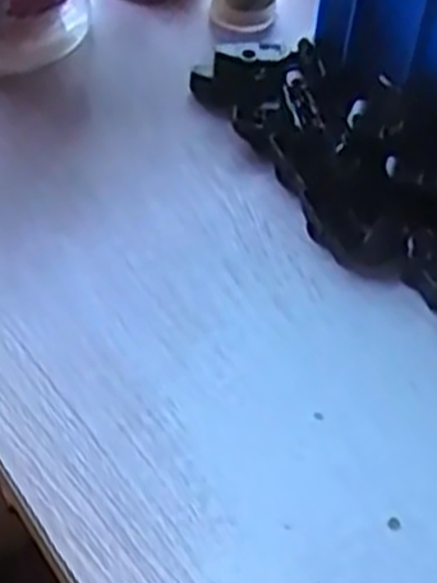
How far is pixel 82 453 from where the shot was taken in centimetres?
44.0

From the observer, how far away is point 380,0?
21.77 inches

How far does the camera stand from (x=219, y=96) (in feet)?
2.029

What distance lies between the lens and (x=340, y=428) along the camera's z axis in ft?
1.508

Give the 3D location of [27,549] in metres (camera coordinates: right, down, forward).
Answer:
(-0.250, 0.337, 1.187)

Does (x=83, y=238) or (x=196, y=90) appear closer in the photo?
(x=83, y=238)

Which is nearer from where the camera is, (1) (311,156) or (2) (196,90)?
(1) (311,156)

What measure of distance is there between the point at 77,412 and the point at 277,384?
0.331 feet

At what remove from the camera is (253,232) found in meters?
0.546

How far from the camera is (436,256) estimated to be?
51.7 centimetres

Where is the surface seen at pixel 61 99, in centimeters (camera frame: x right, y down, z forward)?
(-10.3, -12.5, 62.3)

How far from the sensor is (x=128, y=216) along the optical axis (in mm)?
548

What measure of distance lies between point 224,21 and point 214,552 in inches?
15.76

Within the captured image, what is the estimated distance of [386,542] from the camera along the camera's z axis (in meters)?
0.421

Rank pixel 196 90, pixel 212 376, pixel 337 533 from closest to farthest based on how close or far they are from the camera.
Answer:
1. pixel 337 533
2. pixel 212 376
3. pixel 196 90

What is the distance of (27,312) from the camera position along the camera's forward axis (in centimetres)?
49.1

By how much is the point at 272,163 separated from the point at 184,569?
269mm

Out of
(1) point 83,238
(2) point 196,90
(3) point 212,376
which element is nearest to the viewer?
(3) point 212,376

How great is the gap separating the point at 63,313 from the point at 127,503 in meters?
0.116

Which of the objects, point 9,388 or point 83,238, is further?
point 83,238

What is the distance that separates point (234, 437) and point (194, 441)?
0.75 inches

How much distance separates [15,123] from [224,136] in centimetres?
13.2

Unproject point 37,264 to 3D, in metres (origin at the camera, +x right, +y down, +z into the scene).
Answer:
(-0.100, -0.015, 0.517)
